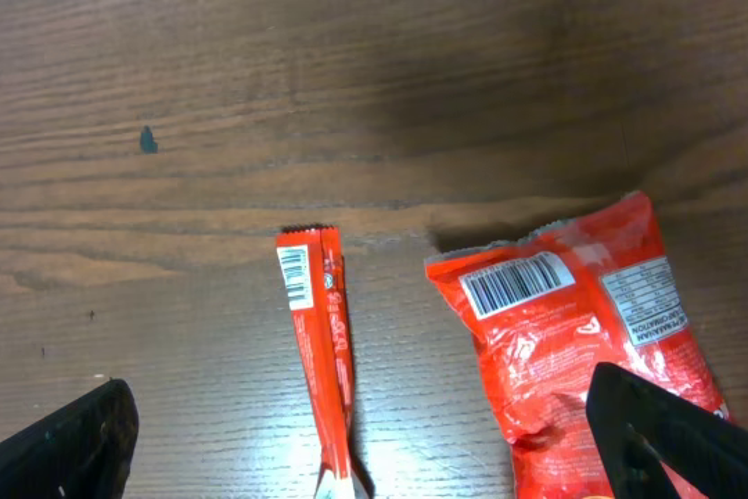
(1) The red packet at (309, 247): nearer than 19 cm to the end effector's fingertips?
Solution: Yes.
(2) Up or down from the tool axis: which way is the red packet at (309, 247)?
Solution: Down.
